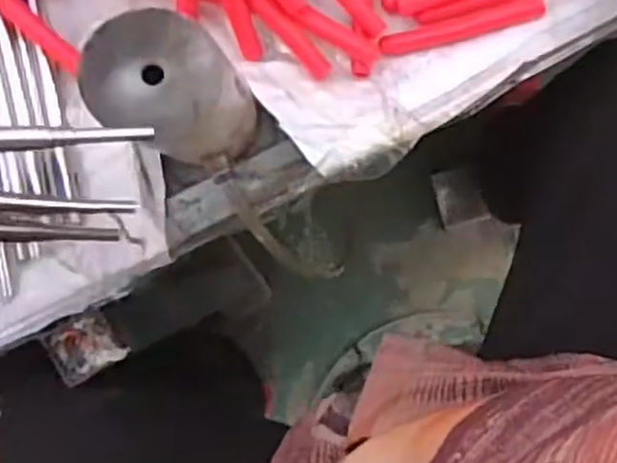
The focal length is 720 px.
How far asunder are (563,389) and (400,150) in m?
0.166

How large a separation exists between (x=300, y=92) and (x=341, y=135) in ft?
0.142

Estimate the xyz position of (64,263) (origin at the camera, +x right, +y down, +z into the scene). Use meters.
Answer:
(-0.131, 0.016, 0.458)

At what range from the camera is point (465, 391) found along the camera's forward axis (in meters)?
0.399

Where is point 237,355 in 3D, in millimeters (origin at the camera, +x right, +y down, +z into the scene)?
(-71, 139, 882)

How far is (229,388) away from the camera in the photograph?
860 millimetres

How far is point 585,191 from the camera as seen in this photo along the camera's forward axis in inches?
18.75

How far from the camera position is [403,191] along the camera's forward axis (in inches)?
37.26

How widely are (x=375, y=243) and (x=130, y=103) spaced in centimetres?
65.1

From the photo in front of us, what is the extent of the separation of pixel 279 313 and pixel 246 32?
23.29 inches

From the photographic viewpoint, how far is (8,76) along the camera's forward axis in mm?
466

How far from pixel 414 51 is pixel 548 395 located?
0.765 ft

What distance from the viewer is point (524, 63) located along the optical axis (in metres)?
0.412

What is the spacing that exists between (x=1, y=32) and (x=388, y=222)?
57.8cm

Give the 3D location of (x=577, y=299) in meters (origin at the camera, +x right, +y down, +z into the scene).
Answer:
(0.186, 0.048, 0.474)

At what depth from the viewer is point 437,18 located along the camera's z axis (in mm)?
445

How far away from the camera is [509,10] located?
17.24 inches

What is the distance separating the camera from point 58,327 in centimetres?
52.7
